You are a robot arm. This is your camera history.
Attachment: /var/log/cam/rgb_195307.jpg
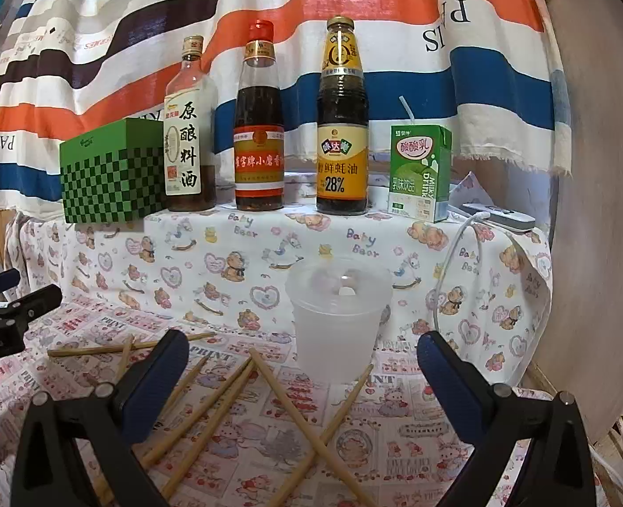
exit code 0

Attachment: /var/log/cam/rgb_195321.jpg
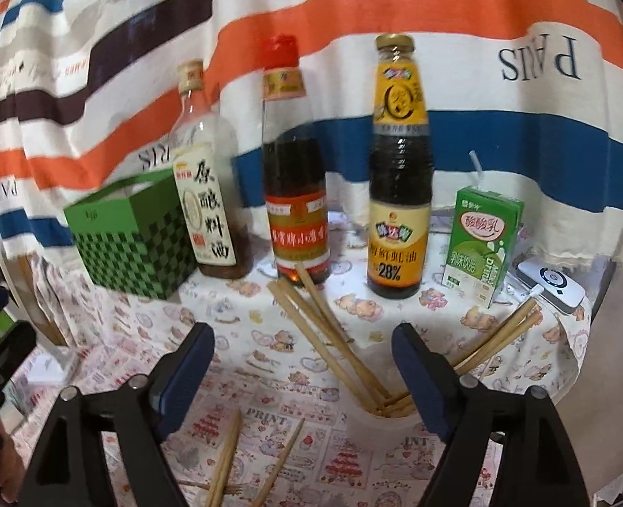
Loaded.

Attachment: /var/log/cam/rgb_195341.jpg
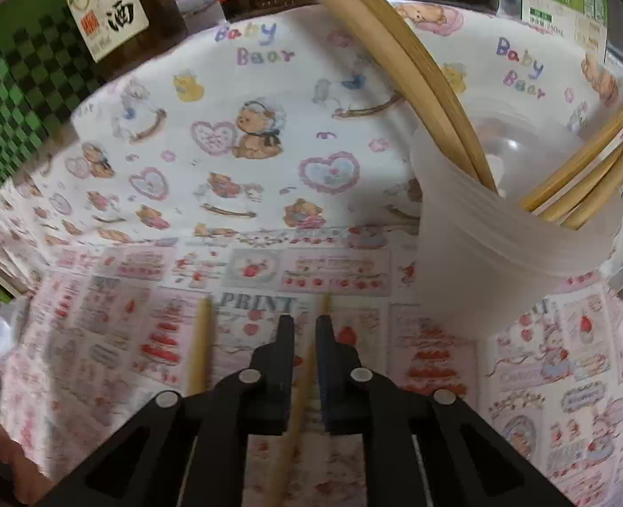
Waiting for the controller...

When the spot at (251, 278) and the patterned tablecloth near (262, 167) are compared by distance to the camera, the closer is the patterned tablecloth near (262, 167).
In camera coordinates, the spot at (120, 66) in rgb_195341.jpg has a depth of 11.5 centimeters.
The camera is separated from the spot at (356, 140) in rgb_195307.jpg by 26.4 centimeters.
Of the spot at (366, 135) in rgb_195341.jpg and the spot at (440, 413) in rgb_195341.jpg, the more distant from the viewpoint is the spot at (366, 135) in rgb_195341.jpg.
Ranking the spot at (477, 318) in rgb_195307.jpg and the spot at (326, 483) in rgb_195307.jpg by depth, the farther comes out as the spot at (477, 318) in rgb_195307.jpg.
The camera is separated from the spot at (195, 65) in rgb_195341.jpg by 10.0 centimeters.
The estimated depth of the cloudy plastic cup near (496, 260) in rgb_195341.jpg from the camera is 7.0 centimeters.
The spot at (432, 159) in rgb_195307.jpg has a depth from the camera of 25.6 centimeters.
